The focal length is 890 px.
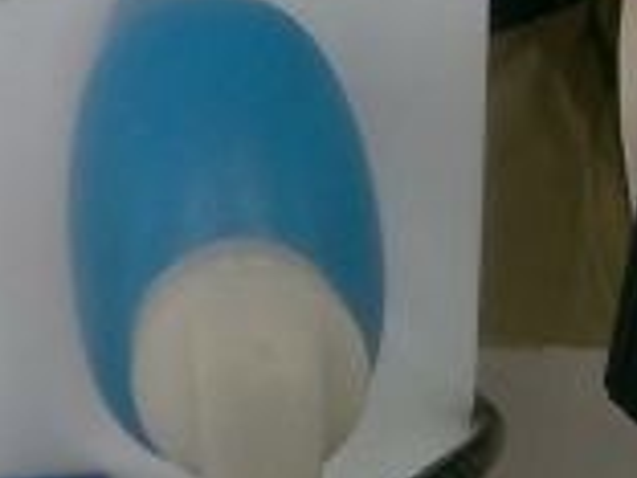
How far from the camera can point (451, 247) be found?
0.334 metres

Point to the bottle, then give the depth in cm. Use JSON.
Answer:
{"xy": [230, 185], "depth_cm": 14.1}

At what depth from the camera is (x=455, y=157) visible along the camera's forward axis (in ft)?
1.061

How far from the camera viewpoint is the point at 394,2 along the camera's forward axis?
30.2cm

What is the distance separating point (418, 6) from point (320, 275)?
0.196 m

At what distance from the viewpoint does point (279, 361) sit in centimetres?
11.8

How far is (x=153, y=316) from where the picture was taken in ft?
0.414

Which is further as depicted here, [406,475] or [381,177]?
[406,475]

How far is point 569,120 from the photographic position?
1.471 feet

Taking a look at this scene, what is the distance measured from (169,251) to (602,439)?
1122 millimetres

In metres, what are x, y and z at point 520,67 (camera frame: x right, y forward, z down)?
(0.098, 0.465, -0.086)

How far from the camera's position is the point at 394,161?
1.051ft

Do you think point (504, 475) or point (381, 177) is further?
point (504, 475)

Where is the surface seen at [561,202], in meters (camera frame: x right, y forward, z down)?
(0.111, 0.447, -0.018)

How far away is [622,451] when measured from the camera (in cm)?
118.5

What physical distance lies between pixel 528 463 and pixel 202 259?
43.35 inches

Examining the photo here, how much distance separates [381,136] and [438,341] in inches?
3.20
